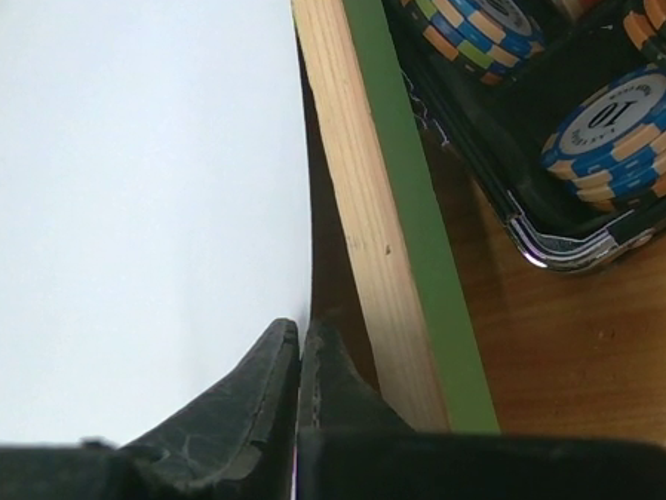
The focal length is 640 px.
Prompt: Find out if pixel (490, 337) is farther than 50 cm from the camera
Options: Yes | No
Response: No

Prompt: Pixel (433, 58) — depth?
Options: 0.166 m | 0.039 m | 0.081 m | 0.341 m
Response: 0.166 m

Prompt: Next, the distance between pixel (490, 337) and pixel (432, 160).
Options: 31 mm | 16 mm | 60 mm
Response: 60 mm

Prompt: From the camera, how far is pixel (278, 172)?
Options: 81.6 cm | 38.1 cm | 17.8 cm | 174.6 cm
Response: 17.8 cm

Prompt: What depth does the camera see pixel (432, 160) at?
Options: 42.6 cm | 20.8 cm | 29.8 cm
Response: 20.8 cm

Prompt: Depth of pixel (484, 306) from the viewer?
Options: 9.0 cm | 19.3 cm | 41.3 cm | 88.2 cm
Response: 19.3 cm

